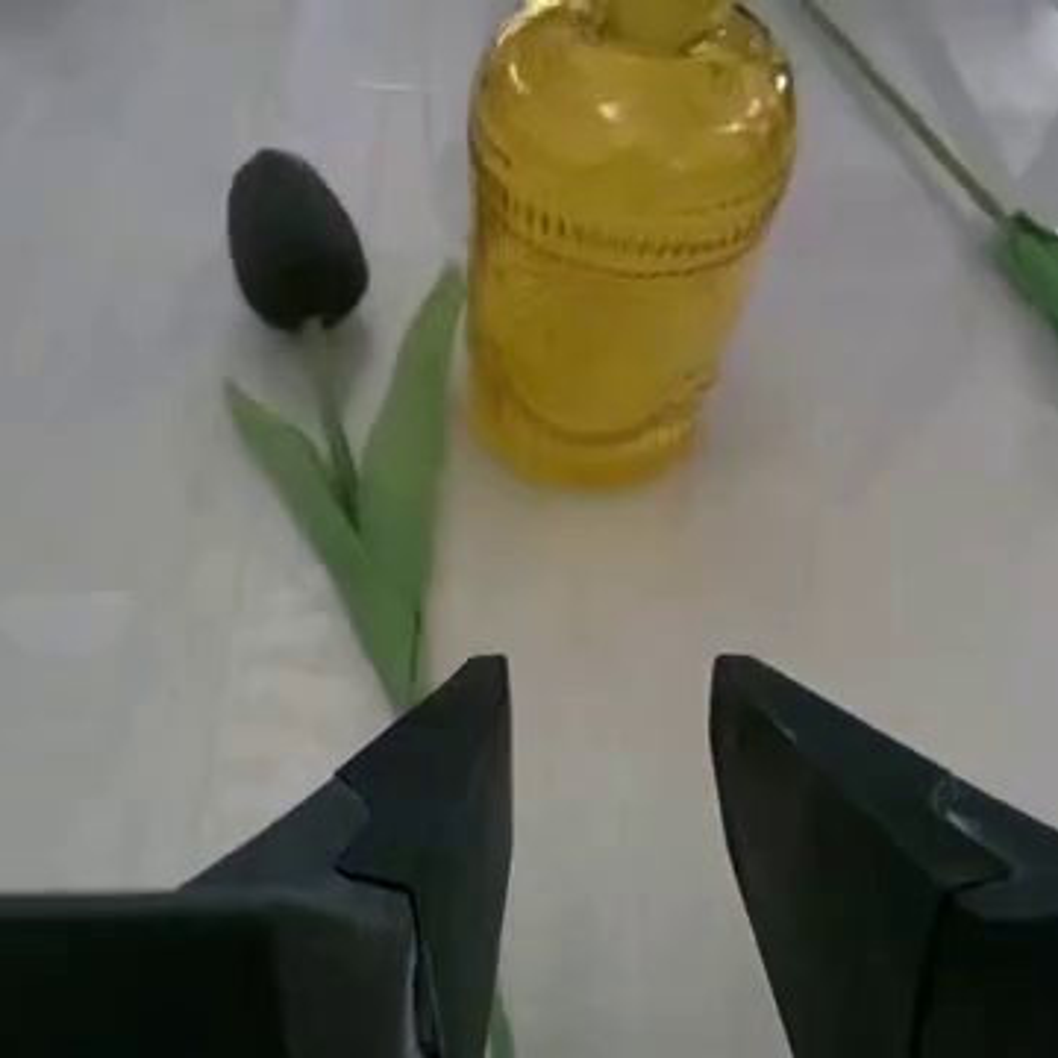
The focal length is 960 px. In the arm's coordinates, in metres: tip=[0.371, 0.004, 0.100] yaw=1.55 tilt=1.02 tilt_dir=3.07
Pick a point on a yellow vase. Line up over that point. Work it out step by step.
Yellow vase: pixel (630, 236)
Going straight down, the gripper lands at: (533, 948)
Gap right in the image ≈ 0.011 m
Gap up in the image ≈ 0.104 m
Image right, in the arm's axes = (cos(yaw), sin(yaw)) = (cos(1.55), sin(1.55)) = (0.021, 1.000)
Image up, in the arm's axes = (-sin(yaw), cos(yaw)) = (-1.000, 0.021)
Move = gap right × image right + gap up × image up = 0.011 × (0.021, 1.000) + 0.104 × (-1.000, 0.021) = (-0.104, 0.013) m
Target = tip + move = (0.371, 0.004) + (-0.104, 0.013) = (0.267, 0.017) m
Distance to move = √((-0.104)² + 0.013²) = 0.105 m
Lined up before the move (within 0.02 m)? 0.105 ≥ 0.02, so no
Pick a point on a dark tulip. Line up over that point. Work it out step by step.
Dark tulip: pixel (295, 236)
Going straight down, the gripper lands at: (533, 948)
Gap right in the image ≈ -0.065 m
Gap up in the image ≈ 0.161 m
Image right, in the arm's axes = (cos(yaw), sin(yaw)) = (cos(1.55), sin(1.55)) = (0.021, 1.000)
Image up, in the arm's axes = (-sin(yaw), cos(yaw)) = (-1.000, 0.021)
Move = gap right × image right + gap up × image up = -0.065 × (0.021, 1.000) + 0.161 × (-1.000, 0.021) = (-0.162, -0.062) m
Target = tip + move = (0.371, 0.004) + (-0.162, -0.062) = (0.209, -0.058) m
Distance to move = √((-0.162)² + (-0.062)²) = 0.173 m
Lined up before the move (within 0.02 m)? 0.173 ≥ 0.02, so no
